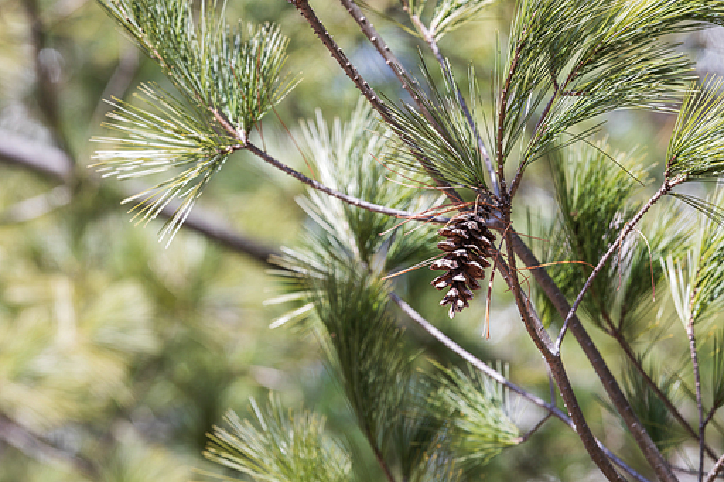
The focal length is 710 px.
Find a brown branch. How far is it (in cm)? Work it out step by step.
Pixel: (337, 192)
Endpoints: (243, 147), (444, 222)
Apparent span = √((444 − 243)² + (222 − 147)²) = 215 px
Actual span ≈ 23.4 cm
Distance from the camera = focal length × actual span ÷ apparent span = 710 × 23.4 ÷ 215 = 77.3 cm
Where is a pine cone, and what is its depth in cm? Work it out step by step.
Pixel: (463, 259)
Endpoints: (450, 317), (473, 212)
Apparent span = √((473 − 450)² + (317 − 212)²) = 107 px
Actual span ≈ 10.0 cm
Distance from the camera = focal length × actual span ÷ apparent span = 710 × 10.0 ÷ 107 = 66.4 cm
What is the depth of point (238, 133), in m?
0.808
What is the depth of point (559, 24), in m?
0.686
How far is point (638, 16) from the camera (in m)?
0.681
